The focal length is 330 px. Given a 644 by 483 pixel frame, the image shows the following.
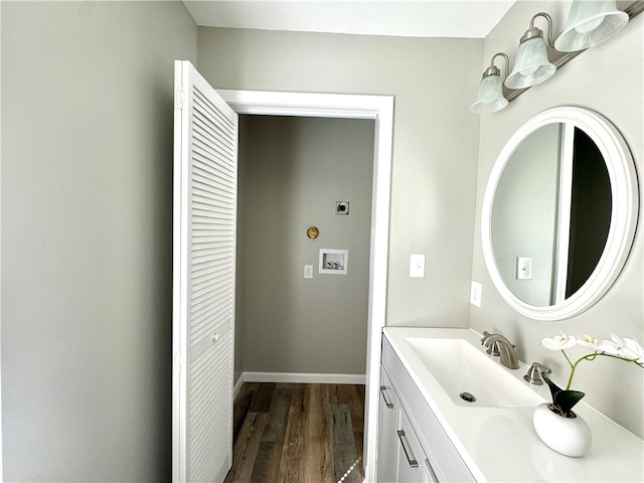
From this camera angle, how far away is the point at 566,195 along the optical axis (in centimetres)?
116

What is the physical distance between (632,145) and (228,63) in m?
1.74

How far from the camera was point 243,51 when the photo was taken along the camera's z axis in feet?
5.82

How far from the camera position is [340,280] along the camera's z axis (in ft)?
10.1

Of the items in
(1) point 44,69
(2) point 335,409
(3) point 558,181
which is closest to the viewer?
(1) point 44,69

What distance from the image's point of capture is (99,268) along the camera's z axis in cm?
105

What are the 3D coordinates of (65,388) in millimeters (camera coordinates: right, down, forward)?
(-719, 414, 935)

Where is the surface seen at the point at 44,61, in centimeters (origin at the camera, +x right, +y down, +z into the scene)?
(-70, -45, 84)

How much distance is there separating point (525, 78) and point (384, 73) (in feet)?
2.43

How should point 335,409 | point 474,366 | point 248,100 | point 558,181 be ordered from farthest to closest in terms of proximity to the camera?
point 335,409 > point 248,100 > point 474,366 > point 558,181

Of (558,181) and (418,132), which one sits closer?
(558,181)

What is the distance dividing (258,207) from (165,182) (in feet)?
5.08

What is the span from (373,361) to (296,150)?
1.94m

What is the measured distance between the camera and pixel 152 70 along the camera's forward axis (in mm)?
1326

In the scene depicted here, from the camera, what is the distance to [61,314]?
0.92 meters

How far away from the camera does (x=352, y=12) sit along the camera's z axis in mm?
1604

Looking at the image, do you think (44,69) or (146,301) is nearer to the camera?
(44,69)

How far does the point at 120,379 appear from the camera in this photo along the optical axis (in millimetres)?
1179

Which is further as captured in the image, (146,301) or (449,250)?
(449,250)

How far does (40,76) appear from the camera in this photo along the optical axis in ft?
2.71

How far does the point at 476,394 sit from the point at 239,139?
240cm

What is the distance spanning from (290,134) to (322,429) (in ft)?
7.89

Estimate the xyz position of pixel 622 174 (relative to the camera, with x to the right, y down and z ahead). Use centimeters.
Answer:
(84, -19, 93)
